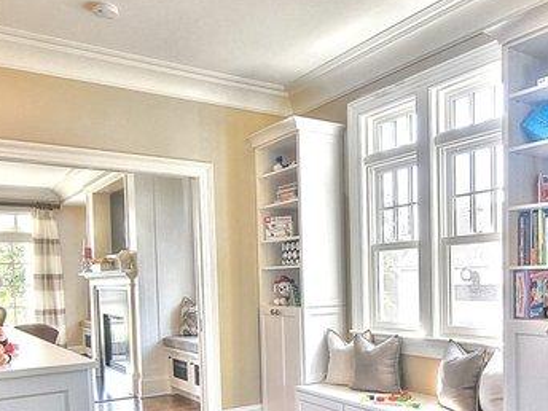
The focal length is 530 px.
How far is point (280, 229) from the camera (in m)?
4.457
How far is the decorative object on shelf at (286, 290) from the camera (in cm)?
441.2
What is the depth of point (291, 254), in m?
4.344
